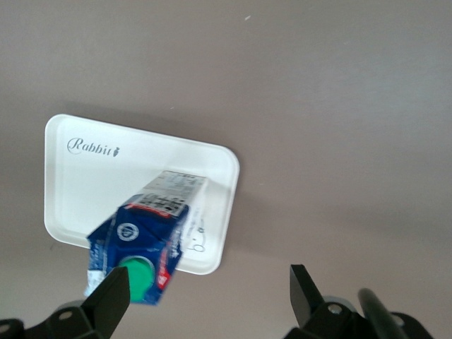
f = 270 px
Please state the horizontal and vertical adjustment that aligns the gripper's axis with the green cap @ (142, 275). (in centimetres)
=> left 6.1 and down 3.7
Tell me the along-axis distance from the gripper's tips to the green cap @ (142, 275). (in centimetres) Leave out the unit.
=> 6.5
